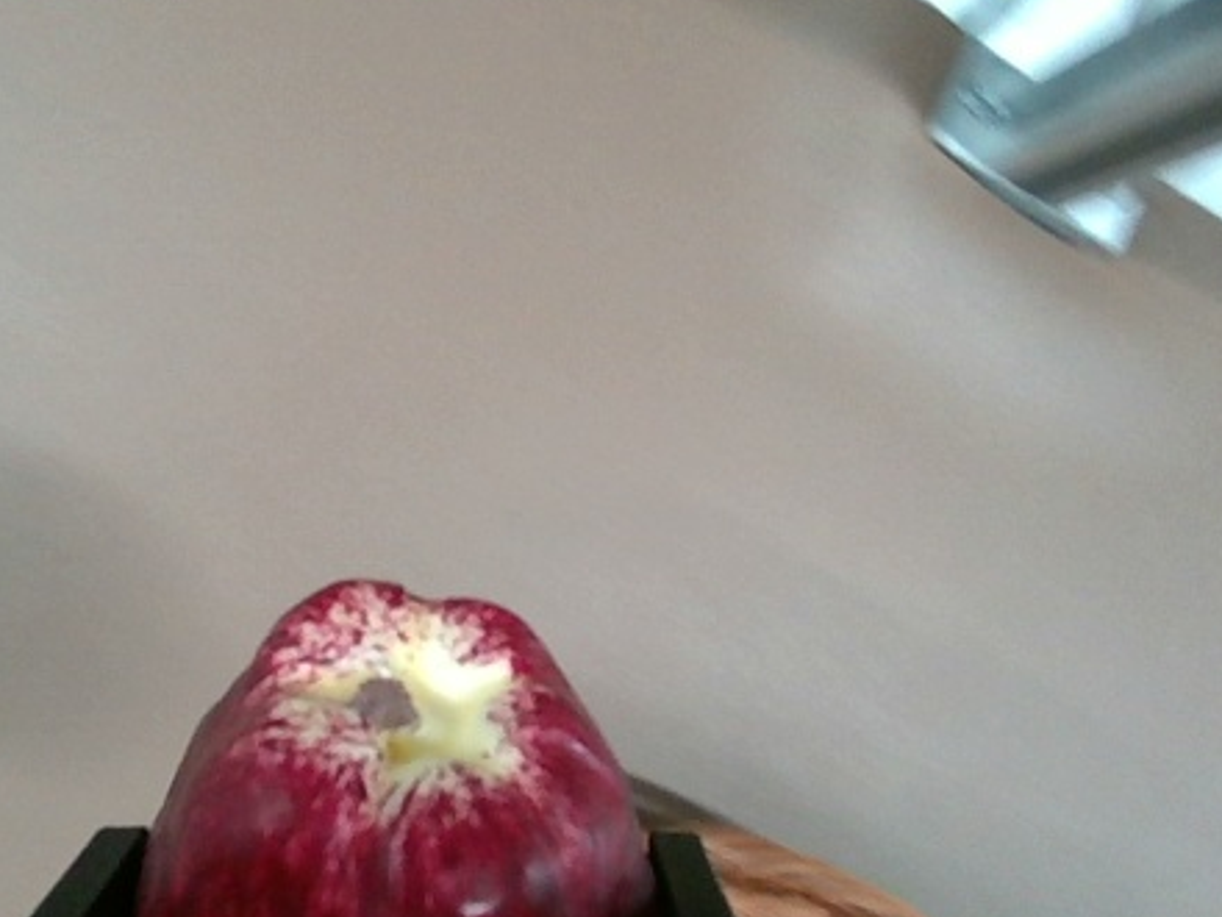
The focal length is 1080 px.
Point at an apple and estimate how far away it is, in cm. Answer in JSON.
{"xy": [395, 915], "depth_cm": 10.2}
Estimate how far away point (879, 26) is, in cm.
37.4
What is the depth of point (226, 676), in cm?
33.4
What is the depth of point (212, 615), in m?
0.333
